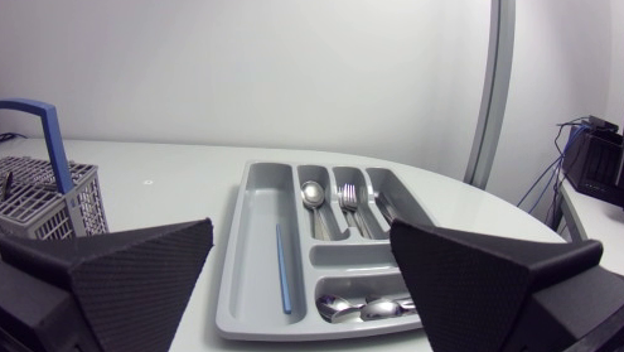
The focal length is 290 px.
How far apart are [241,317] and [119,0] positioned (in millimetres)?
855

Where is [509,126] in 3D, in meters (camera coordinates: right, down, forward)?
(0.754, -0.170, 0.891)

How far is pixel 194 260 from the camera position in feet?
0.280

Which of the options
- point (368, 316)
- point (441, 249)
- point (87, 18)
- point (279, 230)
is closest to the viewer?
point (441, 249)

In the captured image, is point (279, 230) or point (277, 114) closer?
point (279, 230)

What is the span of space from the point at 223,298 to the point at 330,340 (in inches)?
4.39

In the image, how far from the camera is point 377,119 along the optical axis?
2.712ft

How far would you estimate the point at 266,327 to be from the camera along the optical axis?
0.738 ft

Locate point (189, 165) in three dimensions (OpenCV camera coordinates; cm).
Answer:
(-28.2, -2.0, 62.2)

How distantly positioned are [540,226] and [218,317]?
620 mm

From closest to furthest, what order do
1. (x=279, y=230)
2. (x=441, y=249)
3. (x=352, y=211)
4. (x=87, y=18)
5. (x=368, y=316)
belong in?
1. (x=441, y=249)
2. (x=368, y=316)
3. (x=279, y=230)
4. (x=352, y=211)
5. (x=87, y=18)

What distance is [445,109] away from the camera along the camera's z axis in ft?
2.766

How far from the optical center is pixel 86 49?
23.77 inches

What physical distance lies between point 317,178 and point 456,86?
0.611 meters

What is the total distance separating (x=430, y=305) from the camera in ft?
0.241

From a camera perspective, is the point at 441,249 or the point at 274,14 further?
the point at 274,14

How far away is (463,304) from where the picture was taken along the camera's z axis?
0.059 m

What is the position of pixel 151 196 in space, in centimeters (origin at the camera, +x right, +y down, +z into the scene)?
(-29.3, 4.2, 46.8)

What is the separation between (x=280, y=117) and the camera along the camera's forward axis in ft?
2.577

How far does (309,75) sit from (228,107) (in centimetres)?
24.0

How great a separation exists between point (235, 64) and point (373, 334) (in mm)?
701

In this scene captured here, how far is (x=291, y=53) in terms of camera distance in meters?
0.717

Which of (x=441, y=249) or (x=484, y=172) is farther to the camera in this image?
(x=484, y=172)
